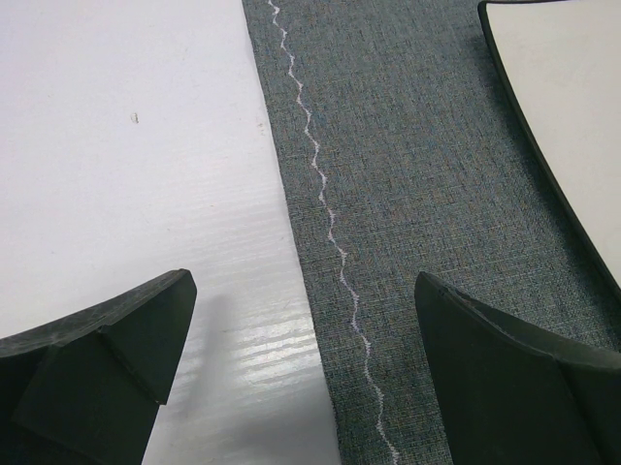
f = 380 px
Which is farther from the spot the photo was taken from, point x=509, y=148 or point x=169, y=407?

point x=509, y=148

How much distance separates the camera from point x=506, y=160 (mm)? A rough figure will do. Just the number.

207

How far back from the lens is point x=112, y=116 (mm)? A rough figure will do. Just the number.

217

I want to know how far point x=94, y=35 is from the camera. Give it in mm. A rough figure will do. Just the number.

240

